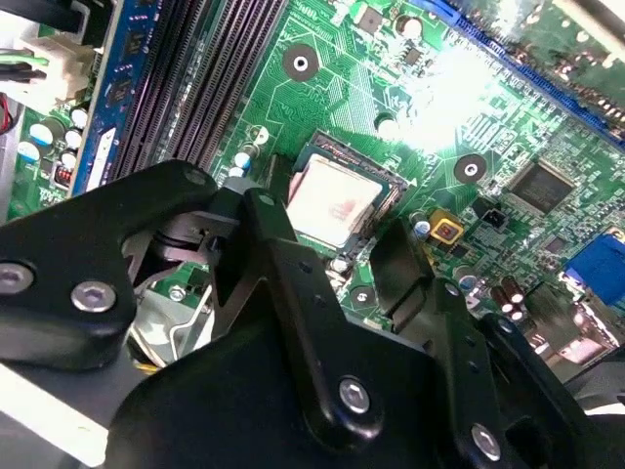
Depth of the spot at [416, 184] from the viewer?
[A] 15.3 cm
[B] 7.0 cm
A
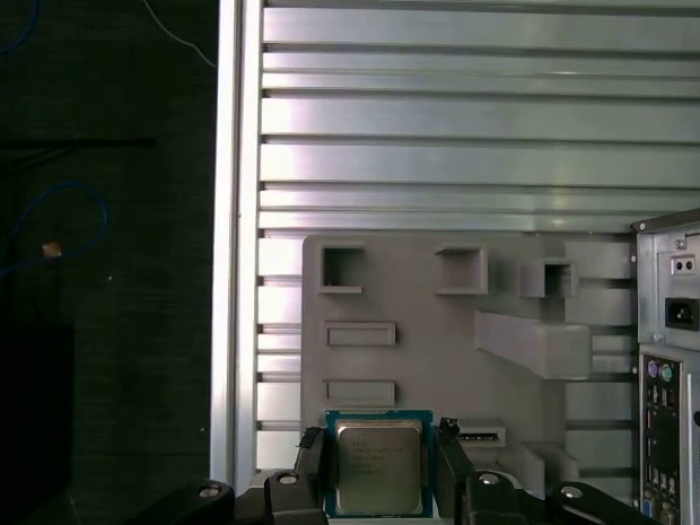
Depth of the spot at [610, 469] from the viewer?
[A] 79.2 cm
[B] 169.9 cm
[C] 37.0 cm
C
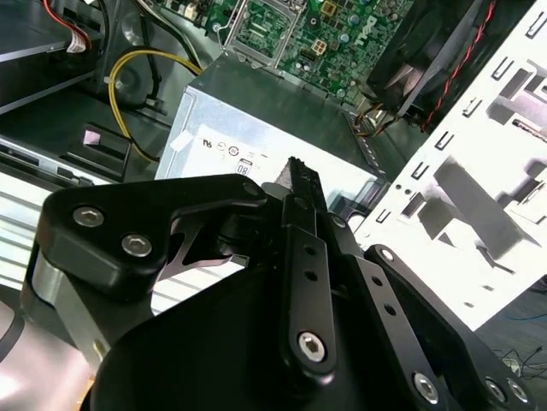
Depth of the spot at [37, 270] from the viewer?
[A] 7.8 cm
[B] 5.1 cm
A
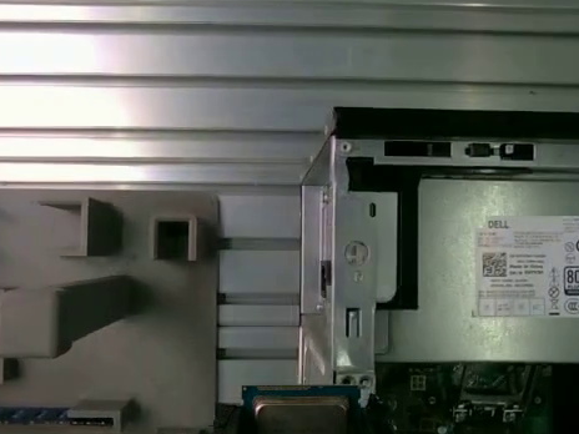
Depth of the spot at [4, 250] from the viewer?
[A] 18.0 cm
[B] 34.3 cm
B
